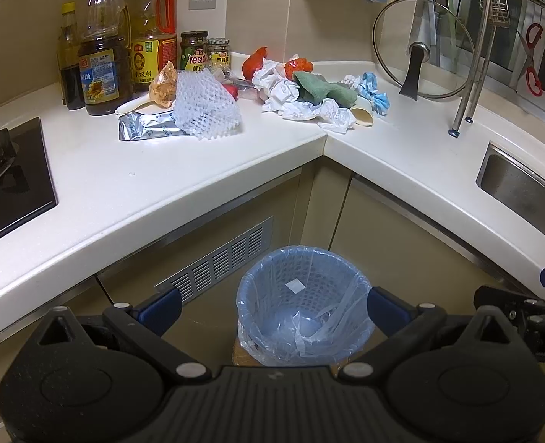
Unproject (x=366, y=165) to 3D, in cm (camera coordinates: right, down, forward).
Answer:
(13.6, -8.2, 39.7)

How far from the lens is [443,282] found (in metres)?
0.396

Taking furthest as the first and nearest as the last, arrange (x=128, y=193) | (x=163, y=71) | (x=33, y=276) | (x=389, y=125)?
(x=389, y=125)
(x=163, y=71)
(x=128, y=193)
(x=33, y=276)

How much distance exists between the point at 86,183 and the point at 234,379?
333 millimetres

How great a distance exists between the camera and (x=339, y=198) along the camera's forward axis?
49.7 cm

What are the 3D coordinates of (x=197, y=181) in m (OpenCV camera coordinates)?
(-0.083, -0.044, 0.307)

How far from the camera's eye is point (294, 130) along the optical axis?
421 millimetres

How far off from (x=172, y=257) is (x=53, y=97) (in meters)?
0.572

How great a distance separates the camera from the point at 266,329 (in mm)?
620

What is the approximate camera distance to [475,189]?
367 mm

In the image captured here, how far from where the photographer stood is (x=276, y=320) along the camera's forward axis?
63.7 cm

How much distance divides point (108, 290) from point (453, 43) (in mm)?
1034

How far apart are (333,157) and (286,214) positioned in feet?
0.459

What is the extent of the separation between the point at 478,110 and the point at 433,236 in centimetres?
57.9

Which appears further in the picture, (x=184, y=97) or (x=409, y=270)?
(x=409, y=270)

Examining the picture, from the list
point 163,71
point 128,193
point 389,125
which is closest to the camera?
point 128,193

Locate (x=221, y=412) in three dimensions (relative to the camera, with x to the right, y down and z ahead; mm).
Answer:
(-10, 37, 46)

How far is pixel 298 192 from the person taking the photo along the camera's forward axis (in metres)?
0.508

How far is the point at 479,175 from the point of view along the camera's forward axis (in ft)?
1.338

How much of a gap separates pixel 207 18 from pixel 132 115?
0.413m

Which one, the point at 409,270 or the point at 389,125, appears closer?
the point at 409,270

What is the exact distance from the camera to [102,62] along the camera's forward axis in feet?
1.264

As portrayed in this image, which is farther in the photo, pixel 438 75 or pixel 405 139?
pixel 438 75
